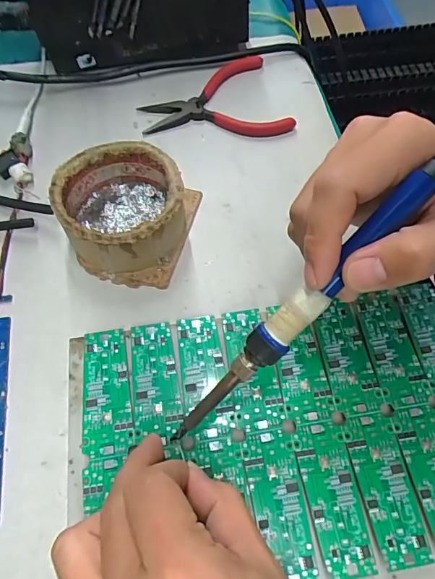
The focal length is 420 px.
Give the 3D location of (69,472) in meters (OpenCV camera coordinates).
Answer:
(-0.083, 0.103, 0.233)

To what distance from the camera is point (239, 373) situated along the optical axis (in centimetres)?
21.0

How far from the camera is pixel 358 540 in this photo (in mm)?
211

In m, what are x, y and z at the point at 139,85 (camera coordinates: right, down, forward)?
(-0.071, -0.184, 0.375)

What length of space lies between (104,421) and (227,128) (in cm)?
24.9

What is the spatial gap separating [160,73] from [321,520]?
369mm

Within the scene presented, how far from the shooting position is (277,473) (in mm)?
225

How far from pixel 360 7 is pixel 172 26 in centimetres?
114.8

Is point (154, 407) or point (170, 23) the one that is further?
point (170, 23)

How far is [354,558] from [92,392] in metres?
0.164

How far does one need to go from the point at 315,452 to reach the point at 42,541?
153 mm

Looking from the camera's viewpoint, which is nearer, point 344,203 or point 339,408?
point 344,203

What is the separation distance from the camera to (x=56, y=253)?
0.969 feet

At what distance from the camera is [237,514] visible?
0.620 feet

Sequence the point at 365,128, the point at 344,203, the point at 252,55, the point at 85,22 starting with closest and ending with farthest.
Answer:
the point at 344,203 < the point at 365,128 < the point at 85,22 < the point at 252,55

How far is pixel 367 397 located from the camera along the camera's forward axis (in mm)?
244

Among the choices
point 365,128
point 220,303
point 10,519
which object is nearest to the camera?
point 365,128

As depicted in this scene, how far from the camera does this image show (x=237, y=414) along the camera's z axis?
0.787 ft

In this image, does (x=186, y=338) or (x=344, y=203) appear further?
(x=186, y=338)

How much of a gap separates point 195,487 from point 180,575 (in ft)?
0.196

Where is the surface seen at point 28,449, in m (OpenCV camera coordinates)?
(-0.109, 0.092, 0.239)

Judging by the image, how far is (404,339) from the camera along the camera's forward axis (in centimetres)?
26.0

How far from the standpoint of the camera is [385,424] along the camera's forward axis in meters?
0.237
